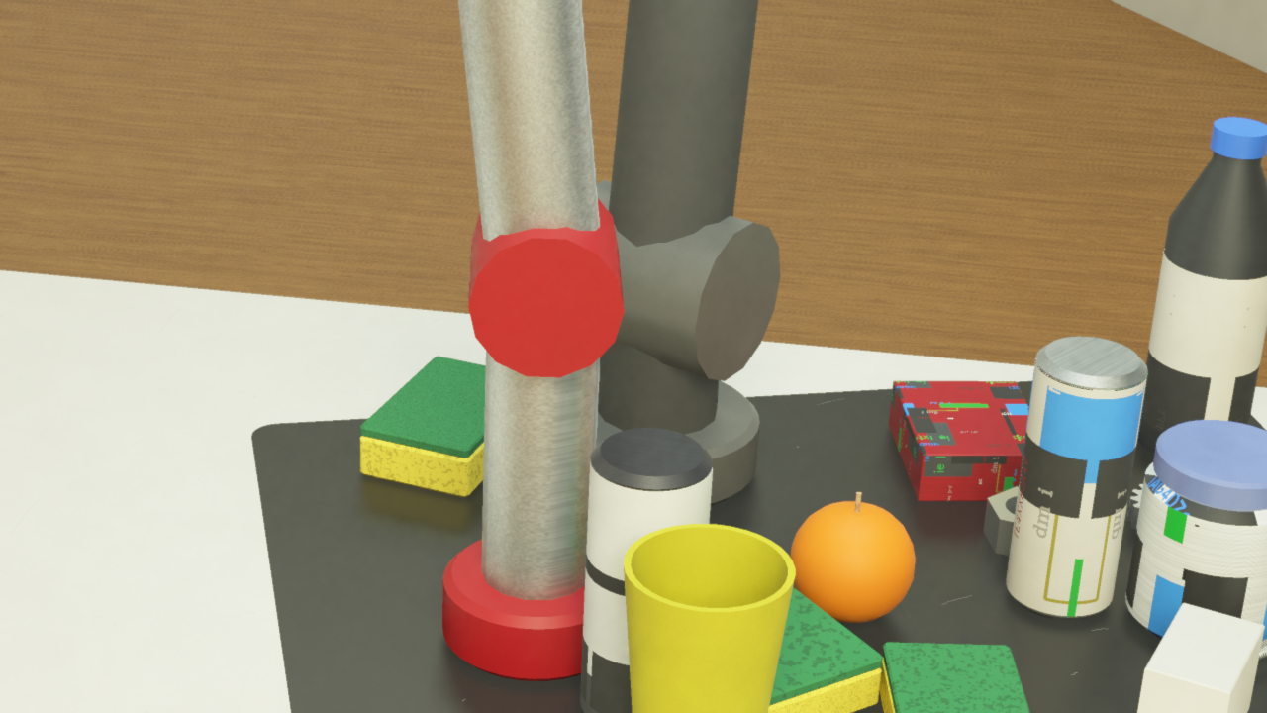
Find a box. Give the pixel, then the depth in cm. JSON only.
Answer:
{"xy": [959, 437], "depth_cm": 125.9}

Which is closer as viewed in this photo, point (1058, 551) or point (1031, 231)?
point (1058, 551)

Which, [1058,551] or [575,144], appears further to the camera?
[1058,551]

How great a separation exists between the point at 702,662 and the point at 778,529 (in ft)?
0.929

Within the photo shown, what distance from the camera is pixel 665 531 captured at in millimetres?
985

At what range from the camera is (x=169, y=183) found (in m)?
3.966

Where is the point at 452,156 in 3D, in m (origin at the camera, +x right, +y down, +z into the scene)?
(-0.322, -0.355, 4.143)

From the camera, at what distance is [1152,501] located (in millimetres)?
1116

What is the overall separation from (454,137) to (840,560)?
3195 millimetres

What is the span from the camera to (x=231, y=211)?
386.7 centimetres

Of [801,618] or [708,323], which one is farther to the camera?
[708,323]

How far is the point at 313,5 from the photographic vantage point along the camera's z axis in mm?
4916

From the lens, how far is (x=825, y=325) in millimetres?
3562

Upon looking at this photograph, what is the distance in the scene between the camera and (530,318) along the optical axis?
1003 mm

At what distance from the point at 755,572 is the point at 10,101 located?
11.703 feet

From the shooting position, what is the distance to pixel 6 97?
169.93 inches

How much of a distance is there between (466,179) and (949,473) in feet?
9.386

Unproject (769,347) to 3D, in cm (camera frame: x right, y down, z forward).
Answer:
(8.3, -0.6, 142.2)
